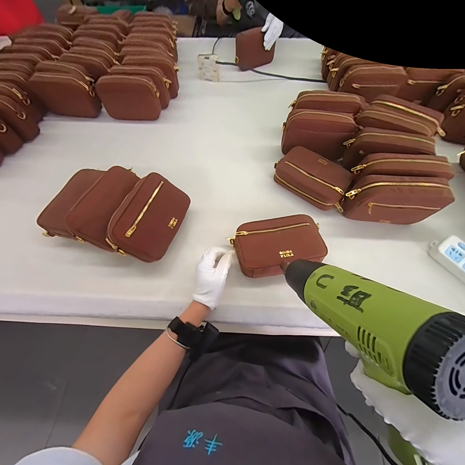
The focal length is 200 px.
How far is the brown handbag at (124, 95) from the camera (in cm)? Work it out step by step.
Opposite edges: (97, 94), (158, 94)
Actual span ≈ 21.8 cm
Apparent span = 158 - 97 = 61 px
Distance = focal length × actual span / apparent span = 200 × 21.8 / 61 = 71.5 cm
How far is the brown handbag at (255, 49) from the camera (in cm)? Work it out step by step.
Opposite edges: (254, 27), (254, 68)
Actual span ≈ 18.1 cm
Apparent span = 68 - 27 = 41 px
Distance = focal length × actual span / apparent span = 200 × 18.1 / 41 = 88.3 cm
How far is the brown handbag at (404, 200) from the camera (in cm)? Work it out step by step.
Opposite edges: (343, 197), (452, 203)
Actual span ≈ 25.9 cm
Apparent span = √((452 - 343)² + (203 - 197)²) = 109 px
Distance = focal length × actual span / apparent span = 200 × 25.9 / 109 = 47.5 cm
